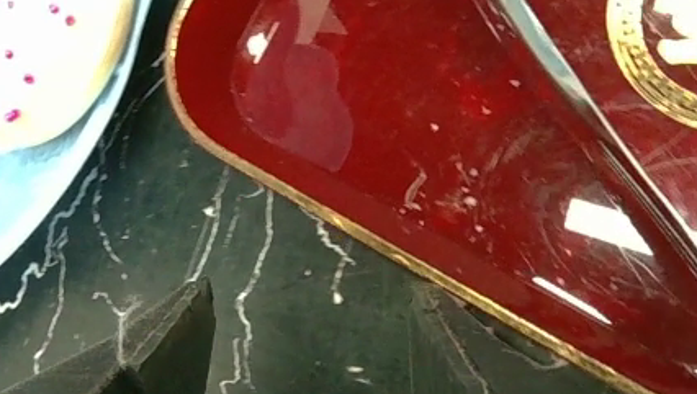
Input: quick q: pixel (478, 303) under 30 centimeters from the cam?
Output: yes
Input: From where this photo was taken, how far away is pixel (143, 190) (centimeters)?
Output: about 20.3 centimeters
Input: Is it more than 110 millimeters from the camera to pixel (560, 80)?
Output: yes
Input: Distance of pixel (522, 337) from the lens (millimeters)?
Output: about 156 millimeters
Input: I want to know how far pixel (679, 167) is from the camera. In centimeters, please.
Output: about 15.0 centimeters
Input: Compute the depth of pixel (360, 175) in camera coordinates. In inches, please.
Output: about 7.0 inches
